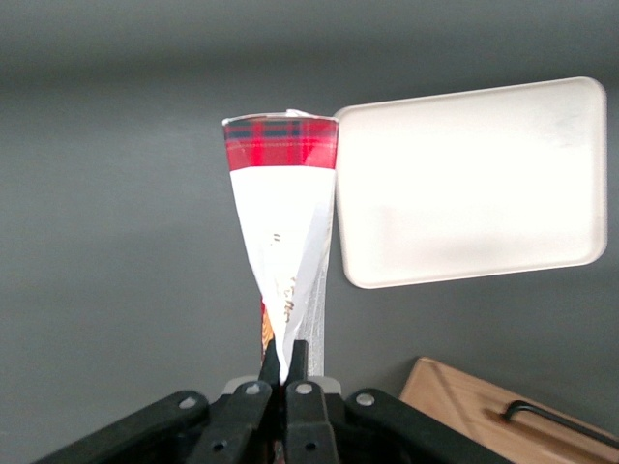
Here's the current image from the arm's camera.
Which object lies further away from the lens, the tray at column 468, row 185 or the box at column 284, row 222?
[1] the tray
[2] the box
1
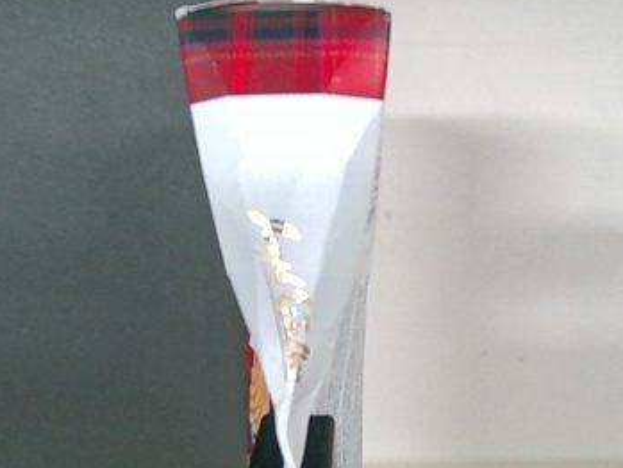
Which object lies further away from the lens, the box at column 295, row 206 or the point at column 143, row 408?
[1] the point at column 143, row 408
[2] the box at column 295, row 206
1
